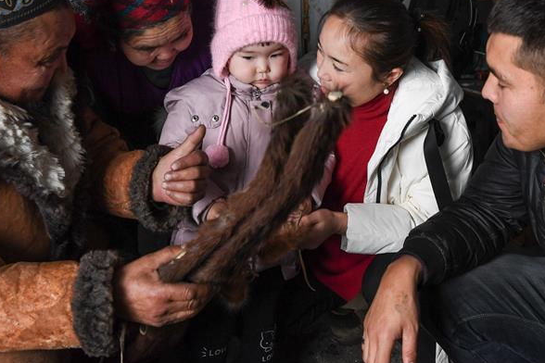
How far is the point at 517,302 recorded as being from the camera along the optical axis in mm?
1910

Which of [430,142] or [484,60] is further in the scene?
[484,60]

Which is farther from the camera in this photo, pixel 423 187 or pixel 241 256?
pixel 423 187

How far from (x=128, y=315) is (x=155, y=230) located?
49cm

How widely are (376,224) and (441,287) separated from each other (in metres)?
0.29

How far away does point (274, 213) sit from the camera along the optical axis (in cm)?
146

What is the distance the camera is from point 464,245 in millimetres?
1911

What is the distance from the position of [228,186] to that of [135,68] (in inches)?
20.7

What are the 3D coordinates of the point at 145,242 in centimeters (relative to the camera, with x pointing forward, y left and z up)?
(261, 46, -22)

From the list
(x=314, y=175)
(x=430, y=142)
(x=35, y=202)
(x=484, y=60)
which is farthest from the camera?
(x=484, y=60)

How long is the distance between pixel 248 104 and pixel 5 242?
2.58 feet

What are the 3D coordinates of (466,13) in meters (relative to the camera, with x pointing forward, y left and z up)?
(3.93, -1.08, 0.94)

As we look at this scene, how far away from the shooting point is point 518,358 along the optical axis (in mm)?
1915

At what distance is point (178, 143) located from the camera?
215 centimetres

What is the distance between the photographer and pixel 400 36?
2.05 metres

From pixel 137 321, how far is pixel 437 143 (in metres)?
1.07

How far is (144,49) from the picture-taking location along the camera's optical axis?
2183 mm

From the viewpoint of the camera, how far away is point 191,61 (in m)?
2.36

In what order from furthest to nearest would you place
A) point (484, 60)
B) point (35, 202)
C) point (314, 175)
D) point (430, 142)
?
point (484, 60) → point (430, 142) → point (35, 202) → point (314, 175)

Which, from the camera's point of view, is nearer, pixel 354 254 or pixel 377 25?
pixel 377 25

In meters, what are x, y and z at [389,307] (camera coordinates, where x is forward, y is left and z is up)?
(1.71, -0.28, -0.30)

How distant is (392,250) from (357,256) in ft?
0.75

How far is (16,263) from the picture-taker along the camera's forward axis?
5.47 ft
